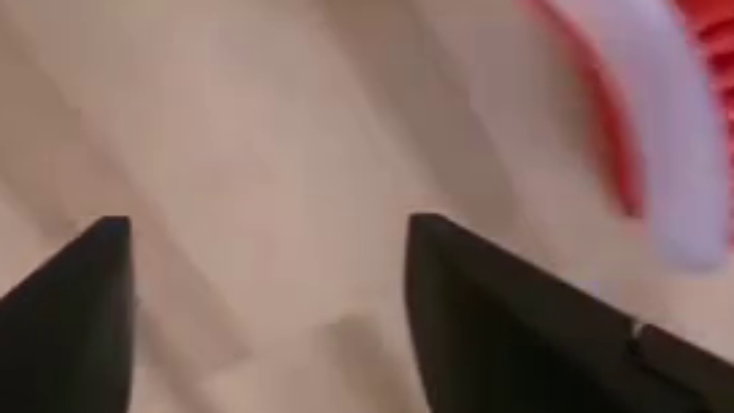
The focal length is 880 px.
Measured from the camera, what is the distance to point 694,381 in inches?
2.84

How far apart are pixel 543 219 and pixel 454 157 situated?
26 mm

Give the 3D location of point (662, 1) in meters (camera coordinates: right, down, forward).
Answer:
(0.052, -0.037, 0.167)

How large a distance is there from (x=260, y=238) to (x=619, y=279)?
8.2cm

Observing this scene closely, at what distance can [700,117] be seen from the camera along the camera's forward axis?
172 mm

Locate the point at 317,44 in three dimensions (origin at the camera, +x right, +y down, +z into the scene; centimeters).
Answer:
(-1.0, -3.2, 17.5)

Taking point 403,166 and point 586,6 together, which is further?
point 403,166

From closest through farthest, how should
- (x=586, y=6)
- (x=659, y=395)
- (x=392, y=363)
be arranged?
(x=659, y=395) < (x=586, y=6) < (x=392, y=363)

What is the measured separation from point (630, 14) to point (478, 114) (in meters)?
0.04

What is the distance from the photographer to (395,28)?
0.18 m

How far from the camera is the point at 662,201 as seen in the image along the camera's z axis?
0.19m

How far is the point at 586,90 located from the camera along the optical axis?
0.19 m

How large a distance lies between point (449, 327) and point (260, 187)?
99mm

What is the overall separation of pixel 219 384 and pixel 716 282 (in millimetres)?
116

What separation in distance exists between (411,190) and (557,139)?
0.03m

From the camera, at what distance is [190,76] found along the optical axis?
17.4cm

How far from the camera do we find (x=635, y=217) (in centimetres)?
20.4

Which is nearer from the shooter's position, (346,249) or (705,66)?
(705,66)

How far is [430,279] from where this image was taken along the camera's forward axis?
10.1 centimetres

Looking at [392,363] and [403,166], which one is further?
[392,363]

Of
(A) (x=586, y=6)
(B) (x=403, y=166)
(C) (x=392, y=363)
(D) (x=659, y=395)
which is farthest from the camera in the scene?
(C) (x=392, y=363)

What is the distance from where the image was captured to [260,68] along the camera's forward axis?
0.18 meters

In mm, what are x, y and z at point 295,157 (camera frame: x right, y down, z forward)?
(-15, -10, 187)
